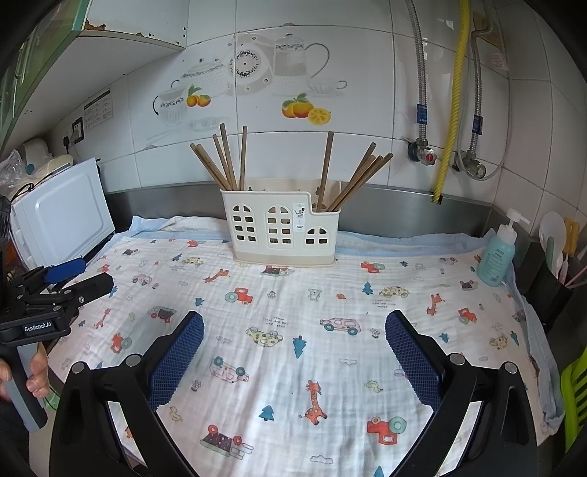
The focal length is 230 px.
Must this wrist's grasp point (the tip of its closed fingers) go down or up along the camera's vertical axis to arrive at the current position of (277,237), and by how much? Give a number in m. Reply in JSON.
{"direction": "up", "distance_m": 0.057}

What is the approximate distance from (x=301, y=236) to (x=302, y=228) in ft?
0.05

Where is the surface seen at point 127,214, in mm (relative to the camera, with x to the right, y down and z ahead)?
(-520, -110, 567)

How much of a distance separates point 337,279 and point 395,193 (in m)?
0.23

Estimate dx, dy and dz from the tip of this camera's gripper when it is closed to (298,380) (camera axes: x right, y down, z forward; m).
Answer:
(0.005, 0.114, 0.099)

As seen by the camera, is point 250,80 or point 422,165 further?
point 422,165

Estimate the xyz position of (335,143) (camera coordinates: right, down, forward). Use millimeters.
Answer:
(89, -220, 425)

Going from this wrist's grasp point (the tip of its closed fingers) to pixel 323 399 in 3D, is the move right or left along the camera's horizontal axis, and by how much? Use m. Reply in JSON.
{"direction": "right", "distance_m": 0.033}

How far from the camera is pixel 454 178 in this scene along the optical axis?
41.1cm

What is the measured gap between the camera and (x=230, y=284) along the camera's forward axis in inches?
14.59

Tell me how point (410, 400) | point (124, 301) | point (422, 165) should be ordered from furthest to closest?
1. point (422, 165)
2. point (124, 301)
3. point (410, 400)

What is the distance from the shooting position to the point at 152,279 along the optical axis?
37.5 cm

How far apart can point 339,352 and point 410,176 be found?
396 mm

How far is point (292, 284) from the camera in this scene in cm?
36.8

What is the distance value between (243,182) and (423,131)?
366 millimetres

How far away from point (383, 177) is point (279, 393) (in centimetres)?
45.0

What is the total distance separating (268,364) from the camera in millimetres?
246

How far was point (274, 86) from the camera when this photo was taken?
0.37 meters

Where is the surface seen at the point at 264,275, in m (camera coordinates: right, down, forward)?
(-0.049, 0.044, 0.389)

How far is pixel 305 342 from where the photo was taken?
0.900ft

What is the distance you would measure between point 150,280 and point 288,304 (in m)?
0.27

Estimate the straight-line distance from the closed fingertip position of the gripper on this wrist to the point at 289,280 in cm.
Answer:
24.5

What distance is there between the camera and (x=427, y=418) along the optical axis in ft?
0.54

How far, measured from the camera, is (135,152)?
0.48 meters

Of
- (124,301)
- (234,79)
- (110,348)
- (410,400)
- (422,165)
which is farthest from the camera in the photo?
(422,165)

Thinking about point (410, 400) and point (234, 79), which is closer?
point (410, 400)

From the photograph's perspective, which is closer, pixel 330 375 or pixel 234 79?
pixel 330 375
